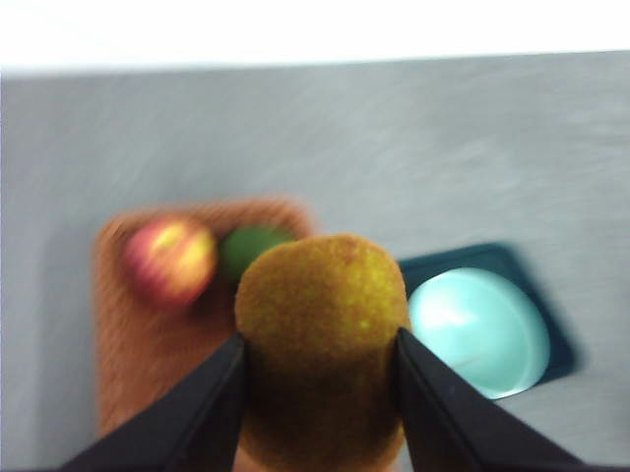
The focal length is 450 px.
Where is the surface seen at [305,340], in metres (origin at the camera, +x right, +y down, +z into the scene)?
(-0.004, 0.025, 0.106)

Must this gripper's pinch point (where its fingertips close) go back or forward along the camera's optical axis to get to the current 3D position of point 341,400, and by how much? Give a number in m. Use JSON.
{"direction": "back", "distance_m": 0.018}

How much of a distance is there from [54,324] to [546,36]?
2.950ft

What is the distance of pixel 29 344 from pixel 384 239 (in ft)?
1.21

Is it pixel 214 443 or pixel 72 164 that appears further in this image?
pixel 72 164

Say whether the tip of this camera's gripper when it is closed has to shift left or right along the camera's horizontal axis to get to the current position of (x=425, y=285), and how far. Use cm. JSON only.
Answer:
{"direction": "right", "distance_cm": 10.3}

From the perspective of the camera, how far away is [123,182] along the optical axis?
19.83 inches

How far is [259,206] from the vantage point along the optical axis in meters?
0.44

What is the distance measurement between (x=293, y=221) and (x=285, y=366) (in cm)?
33.6

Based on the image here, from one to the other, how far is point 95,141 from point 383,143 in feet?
1.19

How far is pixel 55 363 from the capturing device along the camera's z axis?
1.280ft

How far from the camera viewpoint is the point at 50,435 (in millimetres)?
360

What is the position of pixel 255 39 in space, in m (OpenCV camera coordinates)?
(-0.094, -0.275, 0.627)

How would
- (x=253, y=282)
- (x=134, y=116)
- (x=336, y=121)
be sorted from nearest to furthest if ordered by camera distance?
(x=253, y=282) → (x=134, y=116) → (x=336, y=121)

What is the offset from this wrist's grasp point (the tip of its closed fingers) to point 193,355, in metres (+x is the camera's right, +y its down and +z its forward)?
(-0.117, 0.078, 0.280)

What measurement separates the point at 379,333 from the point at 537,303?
18.45 inches

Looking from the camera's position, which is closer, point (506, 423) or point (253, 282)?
point (506, 423)

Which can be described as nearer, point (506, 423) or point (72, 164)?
point (506, 423)

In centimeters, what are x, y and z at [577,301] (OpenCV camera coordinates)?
(30.1, 7.7, 53.2)

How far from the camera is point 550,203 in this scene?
0.62 m

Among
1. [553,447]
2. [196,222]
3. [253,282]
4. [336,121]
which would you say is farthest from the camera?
[336,121]

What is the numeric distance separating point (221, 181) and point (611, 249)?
1.667 feet

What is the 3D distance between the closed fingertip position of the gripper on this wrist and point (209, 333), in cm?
31.6

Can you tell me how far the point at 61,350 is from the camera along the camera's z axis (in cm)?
39.6

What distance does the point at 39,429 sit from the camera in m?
0.36

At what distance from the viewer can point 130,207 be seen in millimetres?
486

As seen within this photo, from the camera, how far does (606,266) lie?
570 millimetres
